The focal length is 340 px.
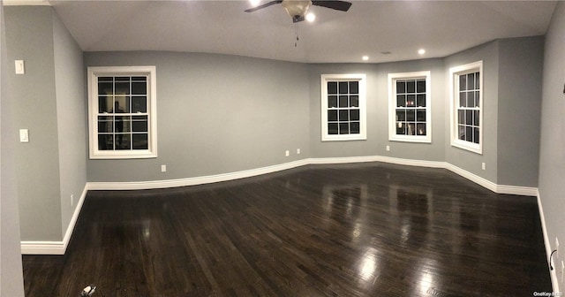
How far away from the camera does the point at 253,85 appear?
22.4ft

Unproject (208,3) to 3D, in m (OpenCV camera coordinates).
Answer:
(-0.87, -1.71, 4.03)

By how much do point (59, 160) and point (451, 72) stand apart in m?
6.82

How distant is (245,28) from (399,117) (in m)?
4.74

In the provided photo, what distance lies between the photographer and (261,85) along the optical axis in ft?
22.8

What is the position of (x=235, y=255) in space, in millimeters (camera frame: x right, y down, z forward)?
(-438, 987, 3162)

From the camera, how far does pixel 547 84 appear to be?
13.0ft

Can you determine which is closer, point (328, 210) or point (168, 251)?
point (168, 251)

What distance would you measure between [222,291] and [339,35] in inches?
172

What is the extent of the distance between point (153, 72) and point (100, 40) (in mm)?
986

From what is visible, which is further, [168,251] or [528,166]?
[528,166]

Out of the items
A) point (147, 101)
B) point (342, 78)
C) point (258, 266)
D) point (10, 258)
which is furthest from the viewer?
point (342, 78)

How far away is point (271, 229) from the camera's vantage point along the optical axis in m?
3.83

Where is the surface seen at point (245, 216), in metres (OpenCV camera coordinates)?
(-0.46, 0.86, 4.32)

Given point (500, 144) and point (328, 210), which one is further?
point (500, 144)

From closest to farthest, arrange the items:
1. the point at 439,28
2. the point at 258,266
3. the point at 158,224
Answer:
the point at 258,266 → the point at 158,224 → the point at 439,28

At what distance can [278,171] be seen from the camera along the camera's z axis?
7.24 meters

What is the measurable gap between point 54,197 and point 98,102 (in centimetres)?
290

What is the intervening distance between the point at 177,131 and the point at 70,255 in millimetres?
3069

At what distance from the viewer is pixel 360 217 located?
4168 millimetres

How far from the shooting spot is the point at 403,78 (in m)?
7.97

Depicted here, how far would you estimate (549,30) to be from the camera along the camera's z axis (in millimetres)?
4137

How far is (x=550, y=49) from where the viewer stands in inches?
154
